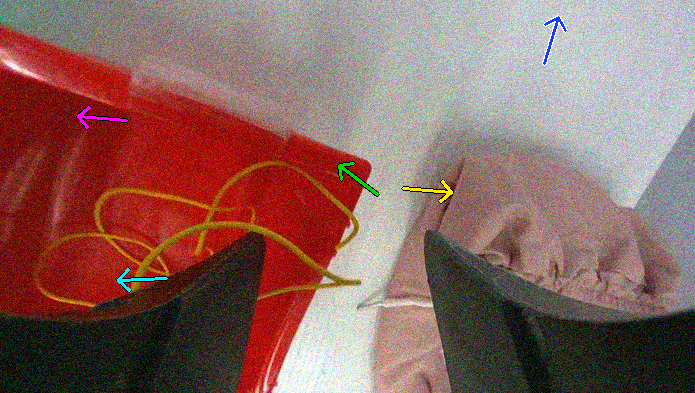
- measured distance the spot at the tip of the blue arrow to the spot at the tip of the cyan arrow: 31.2 cm
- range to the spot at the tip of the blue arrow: 22.9 cm
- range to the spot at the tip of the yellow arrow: 21.9 cm
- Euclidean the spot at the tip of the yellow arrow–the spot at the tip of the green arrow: 11.4 cm
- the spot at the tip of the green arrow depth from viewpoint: 12.7 cm
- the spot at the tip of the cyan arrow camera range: 19.3 cm
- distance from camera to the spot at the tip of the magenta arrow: 15.4 cm
